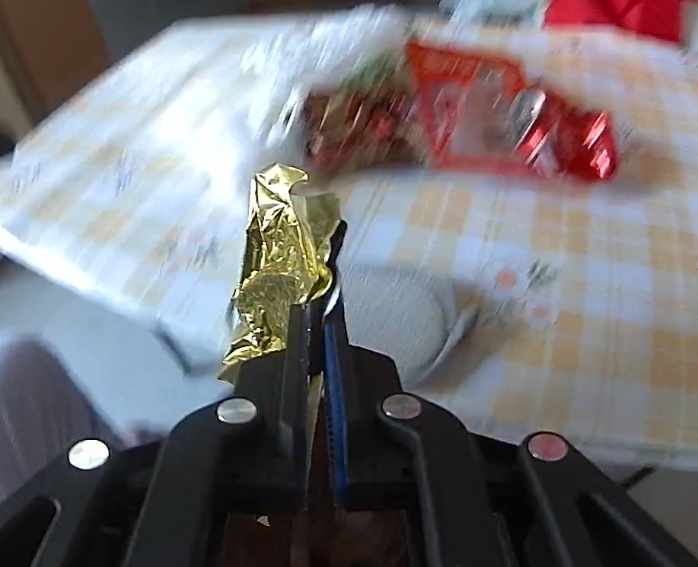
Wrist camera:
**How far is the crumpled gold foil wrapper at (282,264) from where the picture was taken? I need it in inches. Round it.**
6 in from the camera.

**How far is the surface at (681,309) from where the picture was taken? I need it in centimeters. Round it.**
The surface at (681,309) sits about 29 cm away.

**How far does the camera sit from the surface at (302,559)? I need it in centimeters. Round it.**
48 cm from the camera.

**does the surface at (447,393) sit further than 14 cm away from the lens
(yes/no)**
yes

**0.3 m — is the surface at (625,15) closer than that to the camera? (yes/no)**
no

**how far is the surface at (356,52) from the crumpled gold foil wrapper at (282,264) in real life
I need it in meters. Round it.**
It comes to 0.30 m.

